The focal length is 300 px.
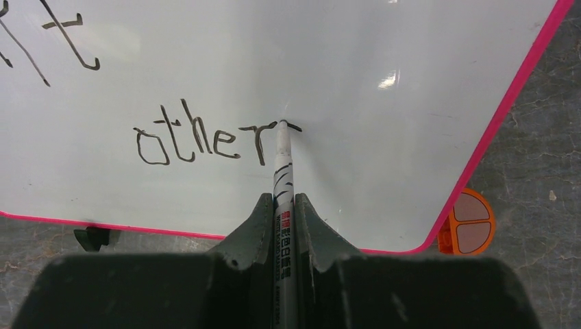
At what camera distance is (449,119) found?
0.161 m

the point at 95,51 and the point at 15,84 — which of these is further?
the point at 15,84

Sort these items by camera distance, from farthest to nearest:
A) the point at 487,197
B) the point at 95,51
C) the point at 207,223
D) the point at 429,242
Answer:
the point at 487,197
the point at 207,223
the point at 429,242
the point at 95,51

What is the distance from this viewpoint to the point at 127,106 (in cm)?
18.2

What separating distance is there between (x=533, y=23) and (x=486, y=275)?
0.144 metres

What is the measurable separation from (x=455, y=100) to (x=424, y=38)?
0.130 feet

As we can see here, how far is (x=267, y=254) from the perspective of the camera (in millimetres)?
74

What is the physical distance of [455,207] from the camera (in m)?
0.255

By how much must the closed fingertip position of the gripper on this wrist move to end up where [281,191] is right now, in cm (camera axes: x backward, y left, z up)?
(1.8, 0.2, 0.6)

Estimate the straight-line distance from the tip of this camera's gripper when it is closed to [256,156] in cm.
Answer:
5.8

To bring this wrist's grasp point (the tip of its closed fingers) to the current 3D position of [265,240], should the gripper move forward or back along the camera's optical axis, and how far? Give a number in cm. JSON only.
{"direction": "back", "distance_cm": 6.4}

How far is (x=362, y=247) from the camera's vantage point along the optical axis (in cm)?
25.7

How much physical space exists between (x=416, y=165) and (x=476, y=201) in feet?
0.364

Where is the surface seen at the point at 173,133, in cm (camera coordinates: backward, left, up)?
(-19.3, 7.6, 2.1)

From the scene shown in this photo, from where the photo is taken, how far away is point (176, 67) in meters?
0.160

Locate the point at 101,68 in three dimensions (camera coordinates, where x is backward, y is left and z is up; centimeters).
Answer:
(-16.6, 10.6, 5.5)

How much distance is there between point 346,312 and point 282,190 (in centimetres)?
10.4

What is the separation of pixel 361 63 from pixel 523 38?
70 mm

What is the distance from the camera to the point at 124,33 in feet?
0.492

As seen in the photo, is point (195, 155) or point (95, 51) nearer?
point (95, 51)

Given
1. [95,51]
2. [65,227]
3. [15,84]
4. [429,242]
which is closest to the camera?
[95,51]

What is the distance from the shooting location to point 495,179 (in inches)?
11.17

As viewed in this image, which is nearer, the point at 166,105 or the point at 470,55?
the point at 470,55

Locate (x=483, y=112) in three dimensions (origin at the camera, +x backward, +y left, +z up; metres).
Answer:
(-0.157, -0.104, 0.028)

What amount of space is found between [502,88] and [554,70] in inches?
8.39

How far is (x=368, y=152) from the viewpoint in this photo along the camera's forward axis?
184mm

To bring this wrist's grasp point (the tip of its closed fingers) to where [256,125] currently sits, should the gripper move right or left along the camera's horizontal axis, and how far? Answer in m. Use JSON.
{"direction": "left", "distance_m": 0.019}
